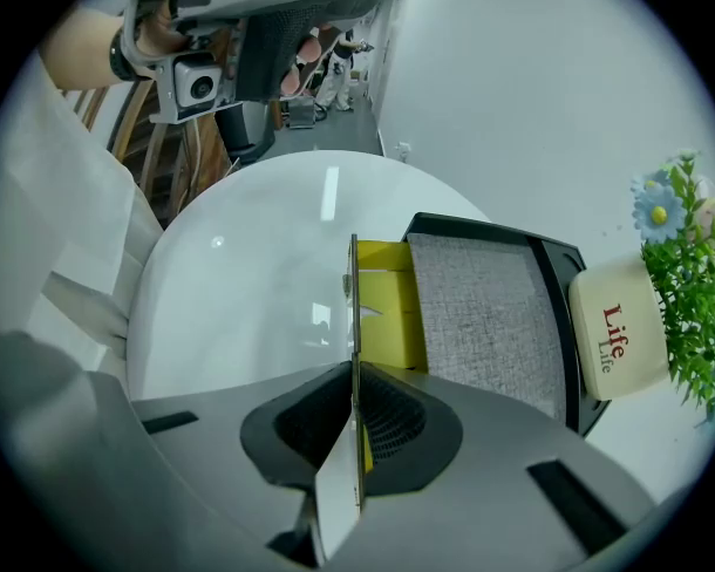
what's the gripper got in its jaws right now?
It has the edge of a thin upright panel between its jaws, at the front of the yellow-lined box.
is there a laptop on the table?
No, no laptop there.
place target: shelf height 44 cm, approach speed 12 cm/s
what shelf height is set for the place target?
The shelf height is set to 44 cm.
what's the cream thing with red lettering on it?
It's a flower pot with an artificial-looking plant in it.
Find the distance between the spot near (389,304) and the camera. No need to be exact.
Somewhere near 16 centimeters.
